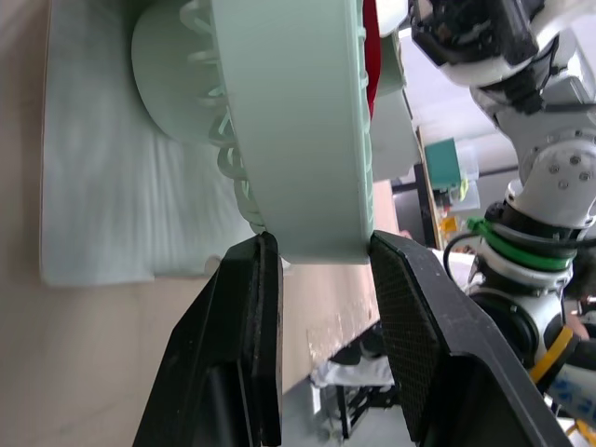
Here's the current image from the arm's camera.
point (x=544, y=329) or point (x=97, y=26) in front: point (x=97, y=26)
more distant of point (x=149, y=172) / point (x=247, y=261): point (x=149, y=172)
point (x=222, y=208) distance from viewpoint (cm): 15.0
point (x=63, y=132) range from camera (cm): 8.9
